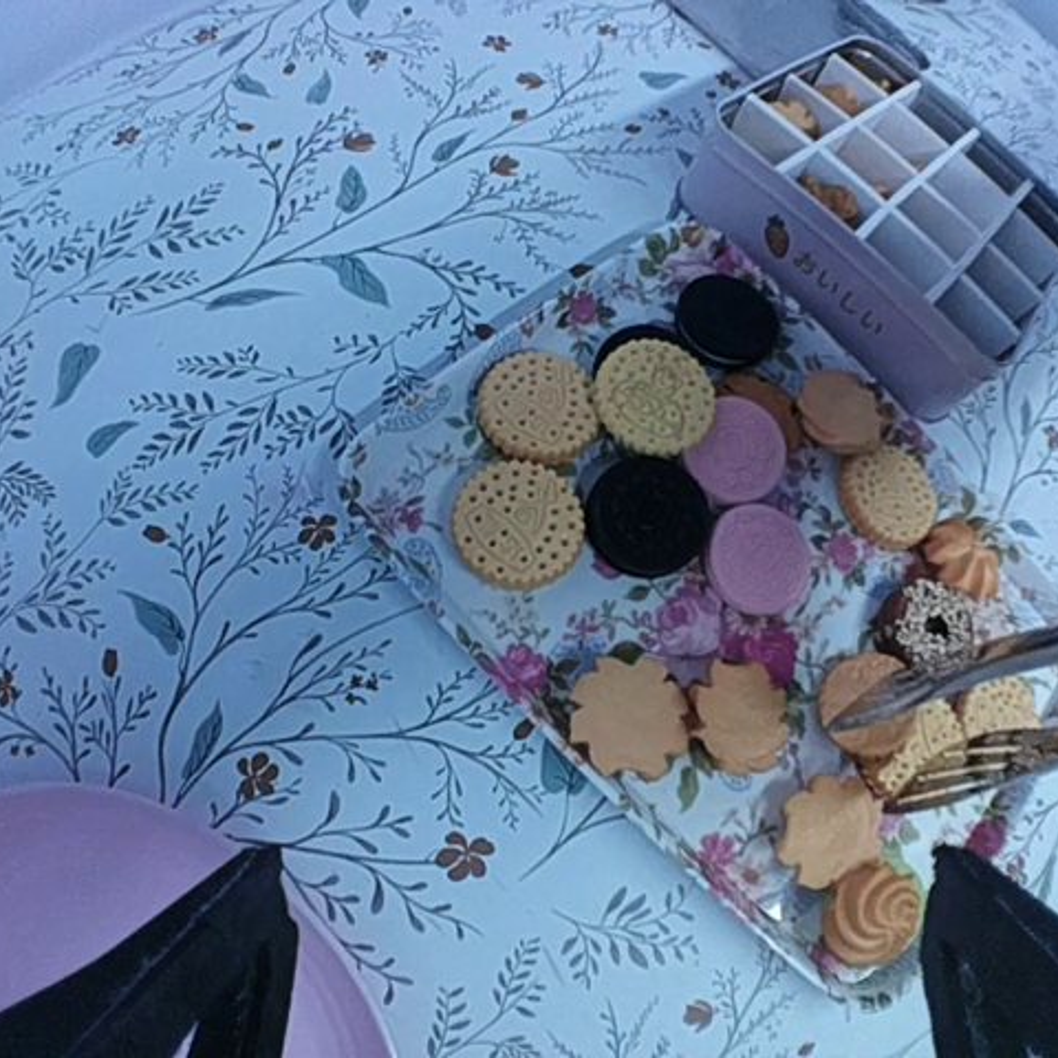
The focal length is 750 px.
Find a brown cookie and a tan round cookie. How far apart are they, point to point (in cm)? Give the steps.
Brown cookie: pixel (627, 721), depth: about 24.5 cm
Tan round cookie: pixel (519, 530), depth: about 26.3 cm
Difference across the image: about 7.4 cm
Depth difference = 26.3 - 24.5 = 1.8 cm
Straight-line distance = sqrt(difference across the image^2 + depth difference^2) = sqrt(7.4^2 + 1.8^2) = 7.6 cm
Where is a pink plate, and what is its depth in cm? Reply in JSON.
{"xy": [40, 876], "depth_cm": 18.5}
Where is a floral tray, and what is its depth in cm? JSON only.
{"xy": [534, 640], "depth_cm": 26.2}
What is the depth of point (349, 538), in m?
0.26
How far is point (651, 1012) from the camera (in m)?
0.23
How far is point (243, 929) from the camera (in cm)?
7.8
